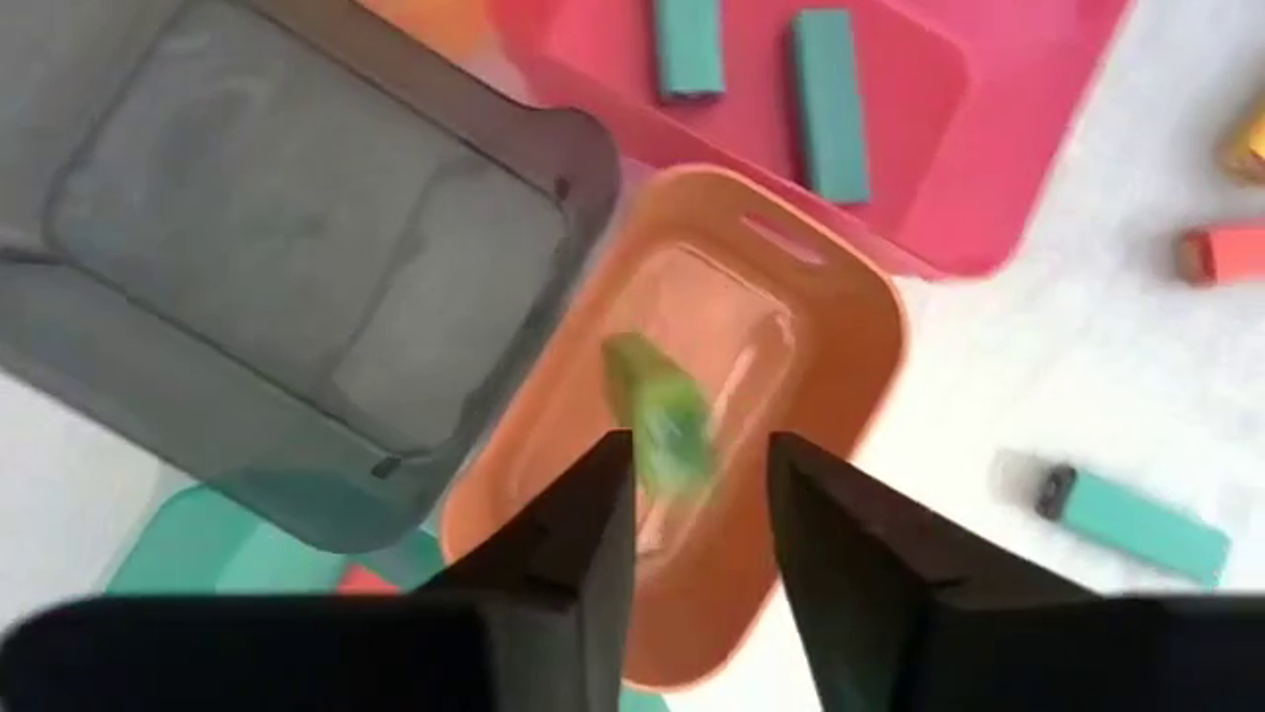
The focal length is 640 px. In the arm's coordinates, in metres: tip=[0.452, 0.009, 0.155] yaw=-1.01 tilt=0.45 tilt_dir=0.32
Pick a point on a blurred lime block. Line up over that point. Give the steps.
Blurred lime block: at (659, 420)
Spot straight below the gripper: (616, 431)
Offset right in the picture ~ 0.015 m
Offset up in the picture ~ 0.005 m
Picture right, in the arm's axes = (cos(yaw), sin(yaw)) = (cos(-1.01), sin(-1.01)) = (0.532, -0.847)
Picture up, in the arm's axes = (-sin(yaw), cos(yaw)) = (0.847, 0.532)
Move = offset right * picture right + offset up * picture up = 0.015 * (0.532, -0.847) + 0.005 * (0.847, 0.532) = (0.012, -0.010) m
New position = tip + move = (0.452, 0.009) + (0.012, -0.010) = (0.464, -0.001) m
Length of the move = sqrt(0.012**2 + (-0.010)**2) = 0.016 m
Already lined up (within 0.02 m)? 0.016 < 0.02, so yes
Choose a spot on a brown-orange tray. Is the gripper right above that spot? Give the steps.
Brown-orange tray: at (793, 396)
Spot straight below the gripper: (616, 431)
Offset right in the picture ~ 0.071 m
Offset up in the picture ~ 0.014 m
Picture right, in the arm's axes = (cos(yaw), sin(yaw)) = (cos(-1.01), sin(-1.01)) = (0.532, -0.847)
Picture up, in the arm's axes = (-sin(yaw), cos(yaw)) = (0.847, 0.532)
Move = offset right * picture right + offset up * picture up = 0.071 * (0.532, -0.847) + 0.014 * (0.847, 0.532) = (0.050, -0.053) m
New position = tip + move = (0.452, 0.009) + (0.050, -0.053) = (0.502, -0.044) m
Length of the move = sqrt(0.050**2 + (-0.053)**2) = 0.073 m
Lined up (within 0.02 m)? 0.073 >= 0.02, so no
